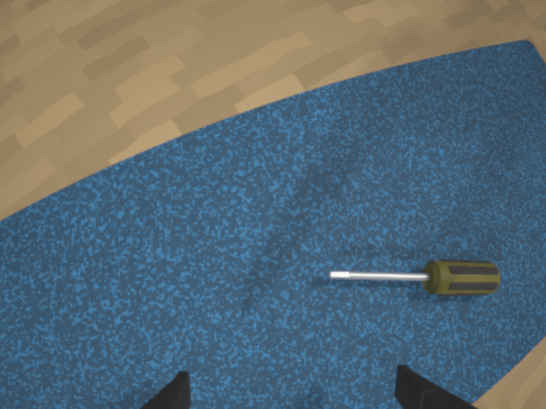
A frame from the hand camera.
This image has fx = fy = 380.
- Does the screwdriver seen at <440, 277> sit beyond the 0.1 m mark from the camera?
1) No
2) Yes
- 2
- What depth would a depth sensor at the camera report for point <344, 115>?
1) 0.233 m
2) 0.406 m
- 1
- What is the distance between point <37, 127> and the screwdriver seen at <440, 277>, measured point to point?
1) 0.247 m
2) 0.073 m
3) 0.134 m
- 1
